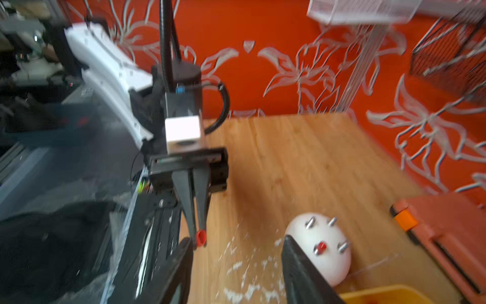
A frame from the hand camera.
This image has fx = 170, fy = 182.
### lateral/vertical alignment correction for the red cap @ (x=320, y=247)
13.3 cm right and 17.1 cm down should do it.

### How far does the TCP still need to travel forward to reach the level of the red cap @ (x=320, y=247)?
Still 11.9 cm.

